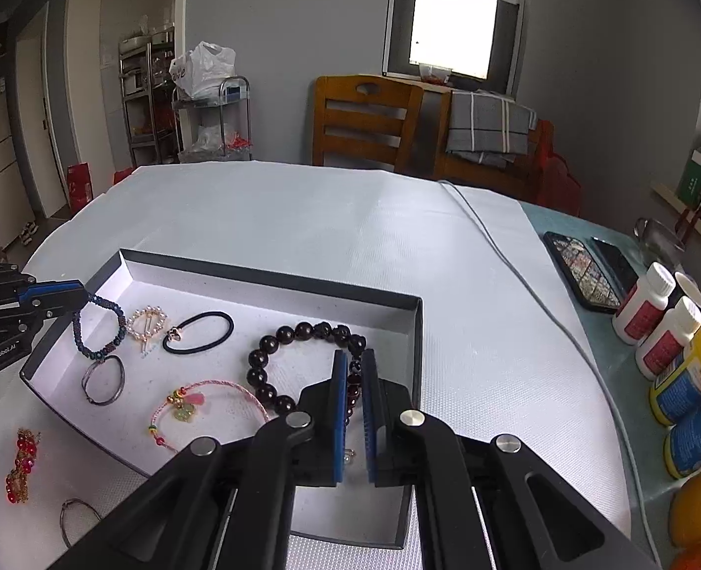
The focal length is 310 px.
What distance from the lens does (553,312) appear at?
0.273 metres

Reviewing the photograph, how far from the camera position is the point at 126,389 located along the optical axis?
0.178 m

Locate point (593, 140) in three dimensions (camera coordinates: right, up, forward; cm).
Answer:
(86.0, 51.5, 72.7)

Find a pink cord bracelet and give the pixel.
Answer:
(206, 408)

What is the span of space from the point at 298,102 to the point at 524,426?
1.285m

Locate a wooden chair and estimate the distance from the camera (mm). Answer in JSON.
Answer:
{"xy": [365, 120], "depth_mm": 1031}

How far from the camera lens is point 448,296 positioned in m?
0.284

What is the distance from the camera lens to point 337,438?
68 mm

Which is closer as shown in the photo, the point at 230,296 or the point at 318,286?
the point at 318,286

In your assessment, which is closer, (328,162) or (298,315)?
(298,315)

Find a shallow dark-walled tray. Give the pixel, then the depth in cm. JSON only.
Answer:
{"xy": [276, 279], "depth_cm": 23.4}

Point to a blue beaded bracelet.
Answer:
(100,331)

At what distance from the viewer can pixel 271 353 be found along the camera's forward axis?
0.702ft

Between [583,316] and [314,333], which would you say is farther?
[583,316]

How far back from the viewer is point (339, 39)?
0.898 metres

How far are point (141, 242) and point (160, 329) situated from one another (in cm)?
17.5

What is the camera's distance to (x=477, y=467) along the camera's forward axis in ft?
0.197

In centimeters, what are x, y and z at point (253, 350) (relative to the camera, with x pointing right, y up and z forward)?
(-6.9, -4.7, 20.6)

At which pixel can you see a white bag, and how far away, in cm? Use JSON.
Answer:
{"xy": [201, 71], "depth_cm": 80.8}

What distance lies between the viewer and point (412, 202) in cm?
43.1

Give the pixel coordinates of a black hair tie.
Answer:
[199,333]

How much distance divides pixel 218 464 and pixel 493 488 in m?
0.063

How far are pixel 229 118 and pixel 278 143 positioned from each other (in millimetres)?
258
